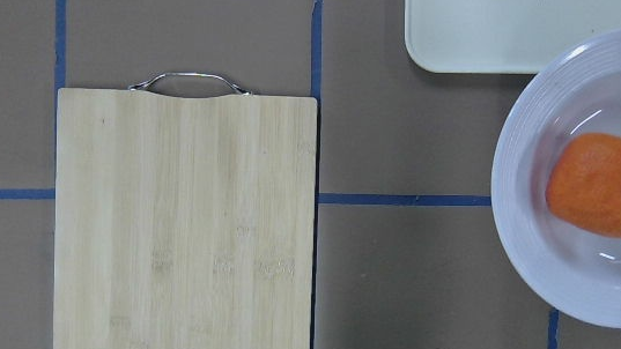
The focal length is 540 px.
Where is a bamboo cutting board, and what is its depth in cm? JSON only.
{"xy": [183, 243], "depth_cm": 50.7}
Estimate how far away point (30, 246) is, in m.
0.515
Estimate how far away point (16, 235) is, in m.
0.514
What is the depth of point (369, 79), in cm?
51.6
